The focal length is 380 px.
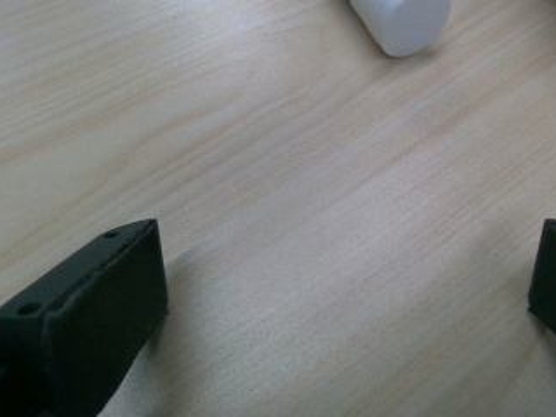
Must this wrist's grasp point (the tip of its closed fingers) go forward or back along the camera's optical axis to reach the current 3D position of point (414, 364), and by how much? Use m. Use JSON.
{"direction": "back", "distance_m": 0.020}

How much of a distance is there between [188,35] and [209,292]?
0.335 ft

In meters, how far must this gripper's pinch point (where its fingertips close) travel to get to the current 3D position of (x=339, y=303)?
0.022

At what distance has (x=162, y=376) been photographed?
3.77 inches

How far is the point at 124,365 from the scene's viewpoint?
73 mm

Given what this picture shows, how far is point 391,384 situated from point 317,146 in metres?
0.073

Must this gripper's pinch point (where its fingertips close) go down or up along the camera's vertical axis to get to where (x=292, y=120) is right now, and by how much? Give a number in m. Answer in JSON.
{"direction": "up", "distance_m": 0.037}

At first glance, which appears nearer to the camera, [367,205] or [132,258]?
[132,258]

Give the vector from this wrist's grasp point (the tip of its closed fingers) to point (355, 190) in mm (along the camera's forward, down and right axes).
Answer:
(2, -13, 5)

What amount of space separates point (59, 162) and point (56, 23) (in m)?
0.069

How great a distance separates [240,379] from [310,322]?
2.2cm

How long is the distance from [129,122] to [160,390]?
8.5 centimetres

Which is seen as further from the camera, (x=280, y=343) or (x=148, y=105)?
(x=148, y=105)

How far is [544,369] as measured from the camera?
0.089 metres

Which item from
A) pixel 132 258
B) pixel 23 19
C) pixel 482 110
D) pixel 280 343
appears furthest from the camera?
pixel 23 19

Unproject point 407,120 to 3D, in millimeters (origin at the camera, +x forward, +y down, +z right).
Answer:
(125, -30, 44)

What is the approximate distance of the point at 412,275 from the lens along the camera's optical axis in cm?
10.2

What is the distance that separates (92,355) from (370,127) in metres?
0.100

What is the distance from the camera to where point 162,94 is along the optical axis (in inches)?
5.38

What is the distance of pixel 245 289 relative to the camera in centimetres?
10.4

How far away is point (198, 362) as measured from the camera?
0.096m

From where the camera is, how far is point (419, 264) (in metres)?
0.103

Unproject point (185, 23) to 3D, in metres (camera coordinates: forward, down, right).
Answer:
(0.153, -0.074, -0.037)

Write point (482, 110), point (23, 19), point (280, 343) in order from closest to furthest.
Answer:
point (280, 343), point (482, 110), point (23, 19)

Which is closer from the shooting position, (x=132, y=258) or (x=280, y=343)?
(x=132, y=258)

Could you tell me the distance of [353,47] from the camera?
14.1 centimetres

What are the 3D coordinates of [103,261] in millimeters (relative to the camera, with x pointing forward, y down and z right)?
(69, 9, -31)
